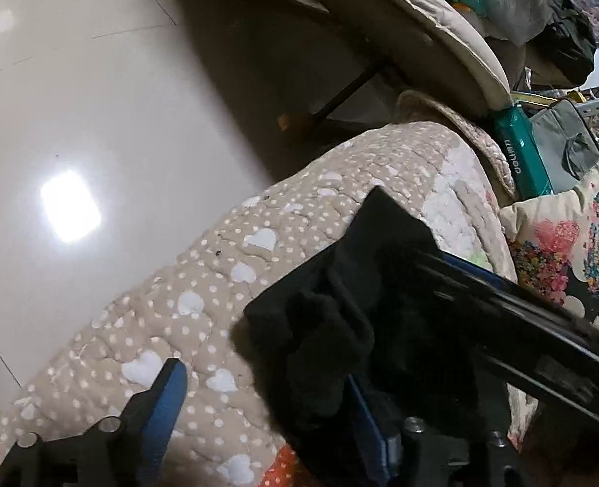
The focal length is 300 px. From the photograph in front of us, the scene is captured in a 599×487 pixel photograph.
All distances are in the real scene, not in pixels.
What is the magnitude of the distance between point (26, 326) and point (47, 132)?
11.58 inches

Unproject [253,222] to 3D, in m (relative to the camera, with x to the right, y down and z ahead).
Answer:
(-0.026, -0.012, 0.173)

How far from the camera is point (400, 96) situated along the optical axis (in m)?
0.44

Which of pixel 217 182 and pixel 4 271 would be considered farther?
pixel 217 182

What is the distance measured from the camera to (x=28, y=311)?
10.30 inches

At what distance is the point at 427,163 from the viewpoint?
10.93 inches

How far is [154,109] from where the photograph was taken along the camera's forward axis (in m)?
0.46

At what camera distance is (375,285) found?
127 mm

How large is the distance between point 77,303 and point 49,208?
14.4 cm

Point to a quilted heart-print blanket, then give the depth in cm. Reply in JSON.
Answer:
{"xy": [176, 308], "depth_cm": 12.3}

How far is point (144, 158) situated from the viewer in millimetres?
427

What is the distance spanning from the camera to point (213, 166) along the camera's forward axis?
0.51 metres

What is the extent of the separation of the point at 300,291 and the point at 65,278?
36.5 cm

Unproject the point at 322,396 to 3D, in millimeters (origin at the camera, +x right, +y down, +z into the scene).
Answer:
(9, 52, 94)

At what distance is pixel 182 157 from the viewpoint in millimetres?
476

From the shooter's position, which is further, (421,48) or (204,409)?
(421,48)

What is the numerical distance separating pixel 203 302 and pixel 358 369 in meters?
0.07

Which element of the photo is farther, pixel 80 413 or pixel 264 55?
pixel 264 55
